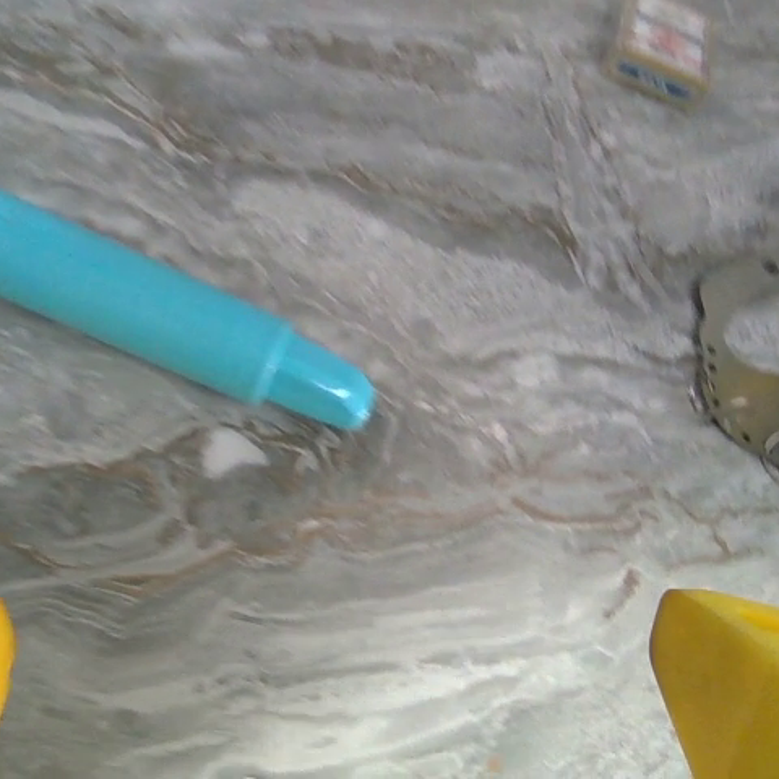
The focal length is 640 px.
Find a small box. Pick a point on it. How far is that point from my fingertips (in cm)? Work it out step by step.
Where the fingertips would meet: at (328, 630), depth ≈ 9.3 cm
Small box: at (661, 41), depth ≈ 38.6 cm
Forward = object depth − fingertip depth = 38.6 − 9.3 = 29.3 cm
Right of the fingertips ≈ 20.8 cm
Down from the fingertips ≈ -24.9 cm
Straight-line distance = √(forward² + right² + down²) = √(29.3² + 20.8² + (-24.9)²) = 43.7 cm
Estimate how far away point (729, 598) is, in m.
0.09
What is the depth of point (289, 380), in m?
0.21
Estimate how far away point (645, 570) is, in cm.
23.3
